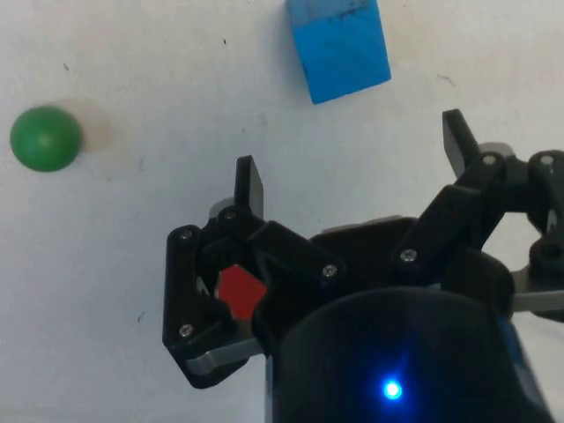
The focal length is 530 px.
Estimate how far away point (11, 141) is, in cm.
34.9
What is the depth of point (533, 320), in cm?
55.1
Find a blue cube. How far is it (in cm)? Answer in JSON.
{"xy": [337, 33], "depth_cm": 30.0}
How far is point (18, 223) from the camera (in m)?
0.432
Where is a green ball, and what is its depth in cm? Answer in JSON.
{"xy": [46, 137], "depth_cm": 34.4}
